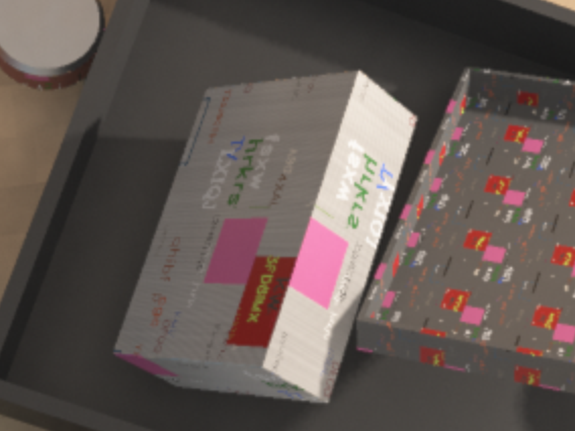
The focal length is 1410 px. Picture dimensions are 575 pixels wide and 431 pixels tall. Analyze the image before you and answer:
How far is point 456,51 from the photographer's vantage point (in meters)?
1.09

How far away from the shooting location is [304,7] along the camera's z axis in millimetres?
1090

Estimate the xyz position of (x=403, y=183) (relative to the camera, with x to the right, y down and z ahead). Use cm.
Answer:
(8.7, -2.4, 105.7)

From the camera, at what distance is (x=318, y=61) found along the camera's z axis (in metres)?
1.08

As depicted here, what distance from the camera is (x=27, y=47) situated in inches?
40.12

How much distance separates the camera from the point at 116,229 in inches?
40.14

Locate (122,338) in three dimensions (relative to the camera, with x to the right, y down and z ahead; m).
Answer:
(-0.110, 0.082, 0.939)

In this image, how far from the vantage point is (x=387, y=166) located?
91.6 centimetres

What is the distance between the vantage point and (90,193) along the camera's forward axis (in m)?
1.02

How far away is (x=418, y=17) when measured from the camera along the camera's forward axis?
1093 millimetres

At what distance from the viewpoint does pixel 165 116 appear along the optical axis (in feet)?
3.44

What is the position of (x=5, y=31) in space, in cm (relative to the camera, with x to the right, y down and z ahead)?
(-20.1, -13.1, 102.1)
